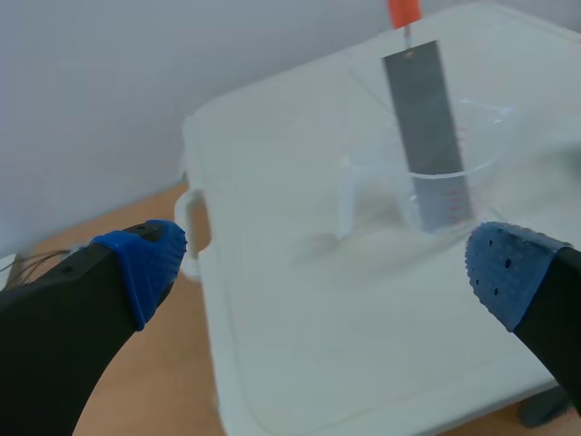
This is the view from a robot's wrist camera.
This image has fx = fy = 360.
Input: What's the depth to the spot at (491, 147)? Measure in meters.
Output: 0.359 m
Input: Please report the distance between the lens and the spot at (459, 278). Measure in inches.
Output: 11.0 in
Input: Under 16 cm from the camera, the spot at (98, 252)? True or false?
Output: true
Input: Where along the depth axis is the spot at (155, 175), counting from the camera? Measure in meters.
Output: 0.818 m
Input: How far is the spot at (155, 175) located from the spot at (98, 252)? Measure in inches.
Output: 31.2 in
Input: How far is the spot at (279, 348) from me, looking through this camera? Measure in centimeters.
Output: 27.2 cm
